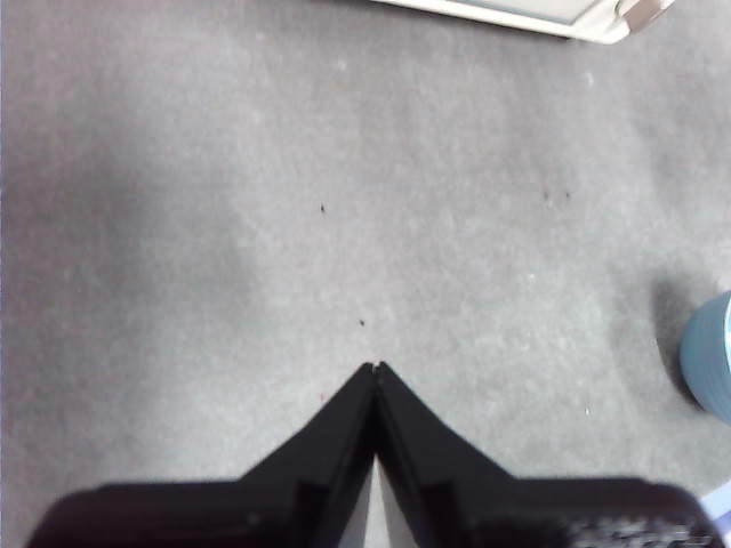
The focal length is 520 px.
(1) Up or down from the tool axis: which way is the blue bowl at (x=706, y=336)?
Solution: down
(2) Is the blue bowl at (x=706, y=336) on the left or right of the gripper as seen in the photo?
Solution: right
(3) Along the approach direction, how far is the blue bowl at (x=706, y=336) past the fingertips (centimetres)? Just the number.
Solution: 23.6
